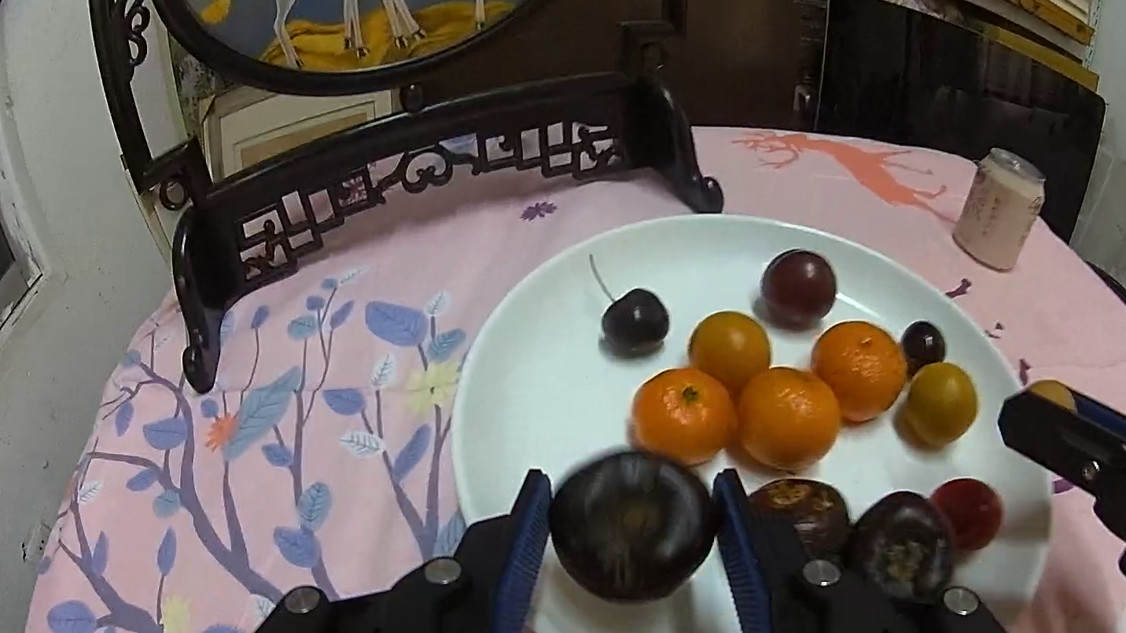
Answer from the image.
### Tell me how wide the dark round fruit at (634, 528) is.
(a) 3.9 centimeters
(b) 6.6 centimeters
a

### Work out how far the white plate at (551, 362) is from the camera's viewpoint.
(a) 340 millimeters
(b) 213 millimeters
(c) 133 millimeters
b

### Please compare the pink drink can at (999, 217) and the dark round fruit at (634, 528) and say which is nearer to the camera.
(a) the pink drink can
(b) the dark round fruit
b

